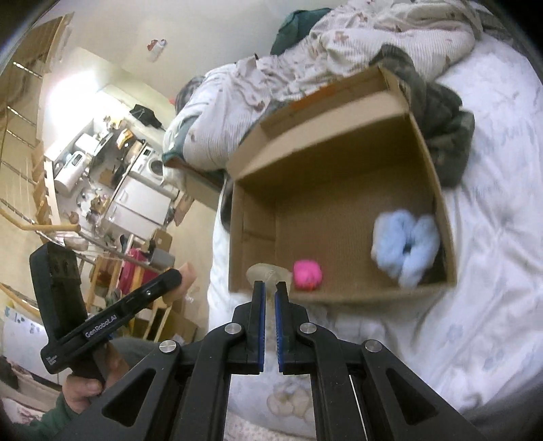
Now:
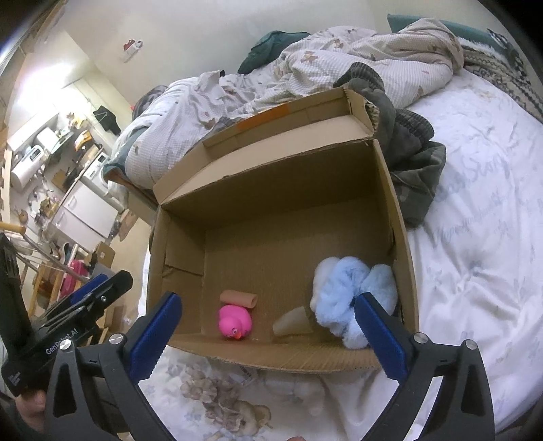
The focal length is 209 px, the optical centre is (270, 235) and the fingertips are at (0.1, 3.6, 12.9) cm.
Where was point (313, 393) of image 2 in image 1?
[375, 332]
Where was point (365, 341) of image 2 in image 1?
[417, 278]
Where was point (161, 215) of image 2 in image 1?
[236, 189]
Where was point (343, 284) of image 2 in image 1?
[397, 231]
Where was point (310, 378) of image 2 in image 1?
[373, 319]
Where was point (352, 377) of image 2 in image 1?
[408, 316]
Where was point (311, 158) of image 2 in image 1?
[360, 131]
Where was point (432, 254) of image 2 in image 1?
[469, 210]
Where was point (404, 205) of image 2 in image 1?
[440, 169]
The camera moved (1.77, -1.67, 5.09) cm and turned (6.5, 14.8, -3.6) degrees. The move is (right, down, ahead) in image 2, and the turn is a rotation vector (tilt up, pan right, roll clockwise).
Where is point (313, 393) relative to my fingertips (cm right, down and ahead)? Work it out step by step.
Same point in image 1: (375, 332)
Lens distortion: too large to triangulate
Depth ≈ 16.0 cm
Right of the camera ≈ 4.3 cm
Down from the camera ≈ 15.6 cm
From the fingertips = (right, down, depth) - fingertips = (4.3, 15.6, 16.0) - (0.1, 3.6, 12.9) = (4.2, 12.0, 3.1) cm
Between the fingers? no
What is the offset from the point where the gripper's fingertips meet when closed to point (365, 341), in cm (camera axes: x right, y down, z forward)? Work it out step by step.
Same point in image 1: (417, 278)
Lens distortion: too large to triangulate
Depth ≈ 15.3 cm
Right of the camera ≈ 8.4 cm
Down from the camera ≈ 9.4 cm
From the fingertips = (right, down, depth) - fingertips = (8.4, 9.4, 15.3) - (0.1, 3.6, 12.9) = (8.3, 5.8, 2.4) cm
Between the fingers? no
